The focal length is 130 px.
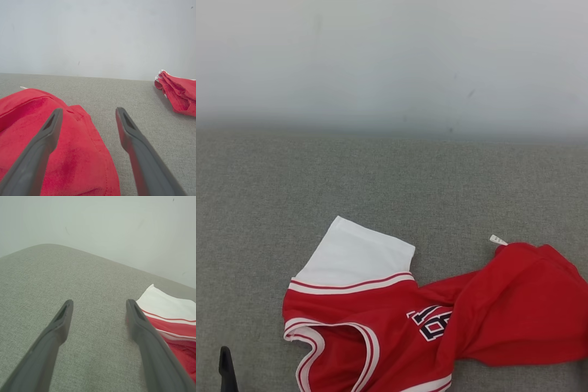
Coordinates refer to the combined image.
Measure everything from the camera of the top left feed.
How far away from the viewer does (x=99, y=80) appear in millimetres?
407

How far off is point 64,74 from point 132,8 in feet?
1.18

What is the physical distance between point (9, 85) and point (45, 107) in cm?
23.3

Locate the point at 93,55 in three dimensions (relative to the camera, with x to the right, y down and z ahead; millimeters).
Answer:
(-17, -173, 550)

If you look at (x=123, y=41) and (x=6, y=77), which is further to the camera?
(x=123, y=41)

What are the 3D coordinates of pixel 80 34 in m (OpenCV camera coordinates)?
(-0.068, -0.243, 0.520)

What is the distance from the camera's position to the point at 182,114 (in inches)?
9.87

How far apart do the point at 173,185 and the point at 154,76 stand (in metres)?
0.56

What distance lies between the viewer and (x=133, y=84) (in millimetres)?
382

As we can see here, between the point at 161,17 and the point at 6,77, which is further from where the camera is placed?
the point at 161,17

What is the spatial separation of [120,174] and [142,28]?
0.49 meters

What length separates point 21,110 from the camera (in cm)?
17.8

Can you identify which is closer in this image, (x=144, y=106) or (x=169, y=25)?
(x=144, y=106)

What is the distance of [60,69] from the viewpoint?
0.60m

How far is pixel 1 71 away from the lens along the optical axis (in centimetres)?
63.9

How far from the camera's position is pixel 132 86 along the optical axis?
36.6cm

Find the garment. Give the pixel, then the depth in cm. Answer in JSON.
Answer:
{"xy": [14, 142], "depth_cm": 15.9}

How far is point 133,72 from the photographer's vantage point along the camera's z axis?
56.0 cm
